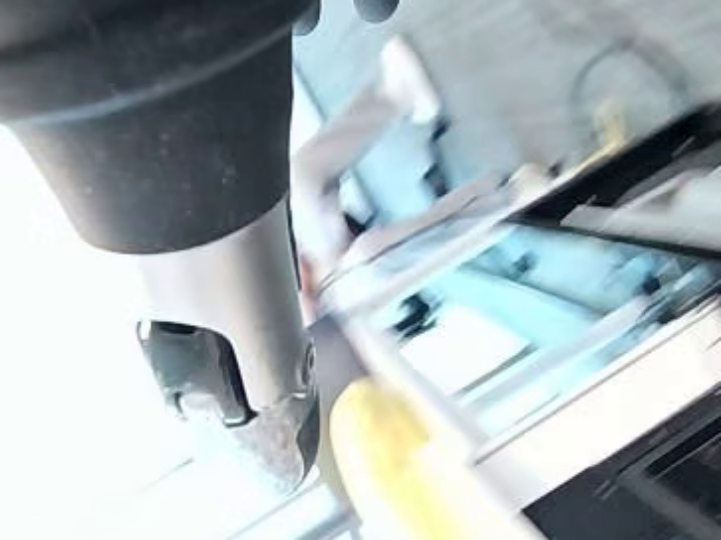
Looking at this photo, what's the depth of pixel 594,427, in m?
0.654 m

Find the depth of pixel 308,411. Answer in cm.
13.9 cm

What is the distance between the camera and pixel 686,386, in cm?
66.6 cm

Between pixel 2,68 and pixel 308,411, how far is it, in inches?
3.8 in

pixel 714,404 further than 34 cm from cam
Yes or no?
yes

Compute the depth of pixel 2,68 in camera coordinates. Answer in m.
0.068 m

